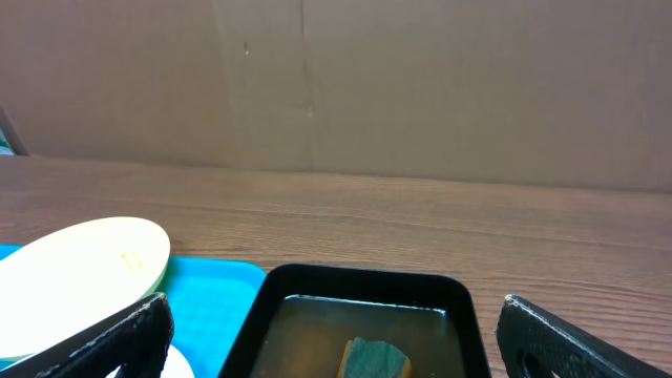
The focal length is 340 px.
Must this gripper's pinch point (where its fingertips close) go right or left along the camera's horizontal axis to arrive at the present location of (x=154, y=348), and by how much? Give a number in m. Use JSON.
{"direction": "left", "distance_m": 0.046}

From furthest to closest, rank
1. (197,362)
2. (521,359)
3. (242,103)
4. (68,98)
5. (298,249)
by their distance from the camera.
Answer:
(68,98), (242,103), (298,249), (197,362), (521,359)

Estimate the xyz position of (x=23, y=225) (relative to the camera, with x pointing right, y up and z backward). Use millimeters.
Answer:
(-455, -55, -496)

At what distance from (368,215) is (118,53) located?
0.543 metres

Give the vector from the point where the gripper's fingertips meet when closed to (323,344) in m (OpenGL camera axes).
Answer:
(-0.008, -0.104, -0.204)

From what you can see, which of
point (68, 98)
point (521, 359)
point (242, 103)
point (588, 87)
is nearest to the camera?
point (521, 359)

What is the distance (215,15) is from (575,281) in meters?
0.617

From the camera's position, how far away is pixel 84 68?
65.0cm

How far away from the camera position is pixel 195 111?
0.640 metres

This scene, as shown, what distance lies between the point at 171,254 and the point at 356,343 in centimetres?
26.5

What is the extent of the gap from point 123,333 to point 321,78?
1.751 feet

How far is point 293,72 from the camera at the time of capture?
567 mm

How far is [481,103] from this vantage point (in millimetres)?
528

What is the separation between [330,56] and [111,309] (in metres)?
0.447

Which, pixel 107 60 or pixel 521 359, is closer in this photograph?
pixel 521 359

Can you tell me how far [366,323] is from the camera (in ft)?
1.042

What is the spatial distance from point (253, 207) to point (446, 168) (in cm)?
33.2

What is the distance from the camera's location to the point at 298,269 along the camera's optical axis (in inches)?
13.33

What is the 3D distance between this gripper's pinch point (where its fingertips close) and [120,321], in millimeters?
51

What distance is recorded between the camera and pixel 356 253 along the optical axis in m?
0.415

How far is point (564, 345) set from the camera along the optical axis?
0.225 ft

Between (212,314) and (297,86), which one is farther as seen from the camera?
(297,86)

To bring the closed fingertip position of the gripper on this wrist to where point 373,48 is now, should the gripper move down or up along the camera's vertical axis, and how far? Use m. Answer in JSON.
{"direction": "up", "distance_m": 0.249}

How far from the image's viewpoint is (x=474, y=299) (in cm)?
34.0

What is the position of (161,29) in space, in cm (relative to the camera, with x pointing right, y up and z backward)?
(-29.5, 27.1, -57.9)

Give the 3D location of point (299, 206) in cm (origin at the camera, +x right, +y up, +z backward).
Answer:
(-5.1, -2.9, -52.4)

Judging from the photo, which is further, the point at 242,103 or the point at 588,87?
the point at 242,103
